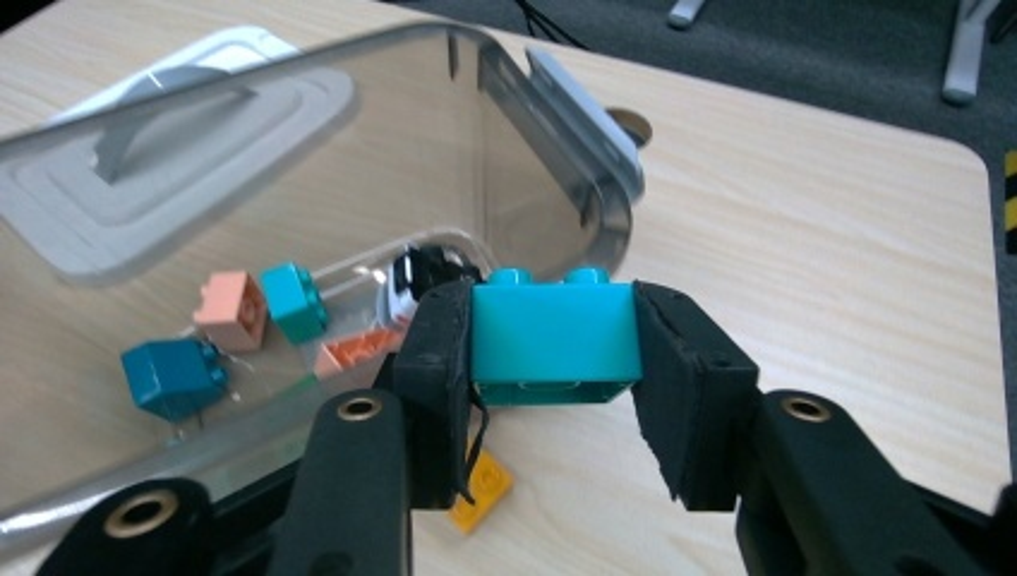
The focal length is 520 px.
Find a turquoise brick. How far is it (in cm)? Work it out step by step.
Position in the image: (298, 313)
Edges: (278, 267), (310, 340)
Apparent span = √((310 − 278)² + (340 − 267)²) = 80 px
Real span ≈ 4.3 cm
Distance from the camera = focal length × real span ÷ apparent span = 520 × 4.3 ÷ 80 = 27.9 cm
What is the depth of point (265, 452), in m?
0.14
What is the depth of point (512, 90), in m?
0.23
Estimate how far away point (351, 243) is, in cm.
32.6
